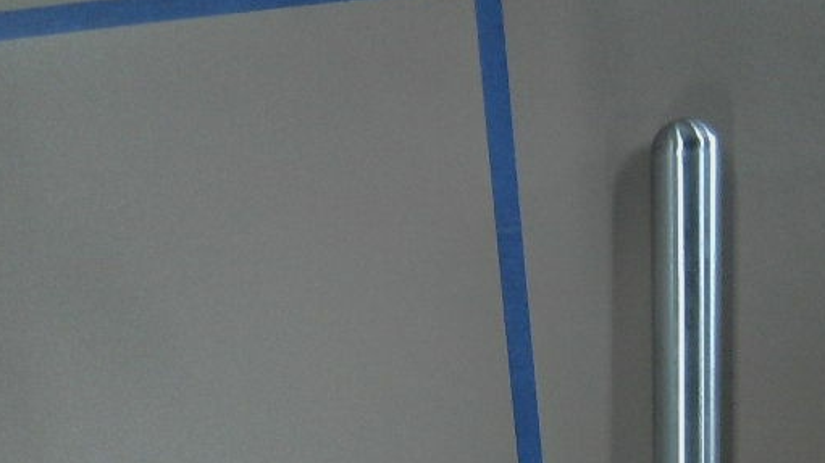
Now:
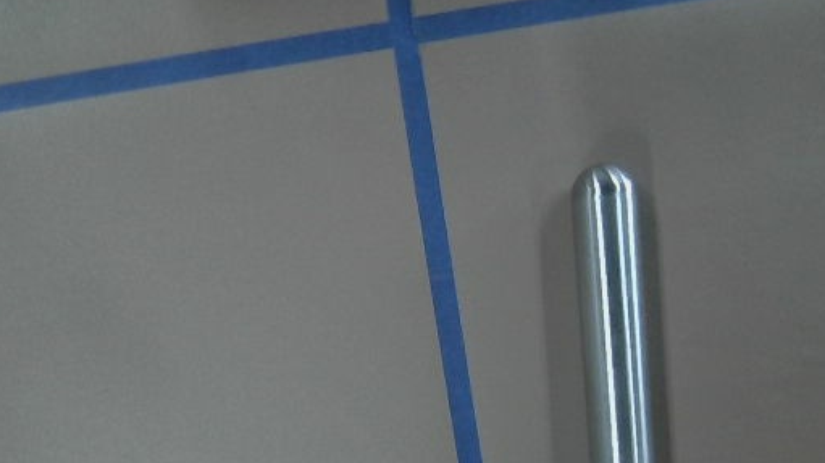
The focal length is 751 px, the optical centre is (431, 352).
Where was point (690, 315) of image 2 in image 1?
[762, 281]
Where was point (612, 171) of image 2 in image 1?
[696, 125]
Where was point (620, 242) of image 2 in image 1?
[700, 200]
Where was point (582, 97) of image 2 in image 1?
[665, 48]
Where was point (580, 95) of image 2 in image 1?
[664, 46]
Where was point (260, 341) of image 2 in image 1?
[318, 288]
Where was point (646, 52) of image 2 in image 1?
[735, 4]
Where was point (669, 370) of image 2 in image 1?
[737, 337]
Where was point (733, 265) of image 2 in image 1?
[810, 231]
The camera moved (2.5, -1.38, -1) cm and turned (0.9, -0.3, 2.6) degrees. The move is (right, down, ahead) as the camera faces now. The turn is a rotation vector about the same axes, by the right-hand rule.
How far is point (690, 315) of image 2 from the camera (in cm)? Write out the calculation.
Match in image 1: (762, 281)
Lens distortion: small
Without the rotation = (762, 281) rotated by (-0.9, 0.3, -2.6) degrees = (763, 278)
Parallax in x = 763 - 690 = 73 px
Pixels from centre = 763 - 431 = 332 px
Depth = (focal length * move right - pixels from centre * move ahead) / parallax = (751 * 2.5 - 332 * (-1)) / 73 = (1877.5 - (-332)) / 73 = 2209.5 / 73 = 30.3 cm
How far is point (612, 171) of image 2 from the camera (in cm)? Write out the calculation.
Match in image 1: (696, 125)
Lens distortion: small
Without the rotation = (696, 125) rotated by (-0.9, 0.3, -2.6) degrees = (689, 126)
Parallax in x = 689 - 612 = 77 px
Pixels from centre = 689 - 431 = 258 px
Depth = (focal length * move right - pixels from centre * move ahead) / parallax = (751 * 2.5 - 258 * (-1)) / 77 = (1877.5 - (-258)) / 77 = 2135.5 / 77 = 27.7 cm
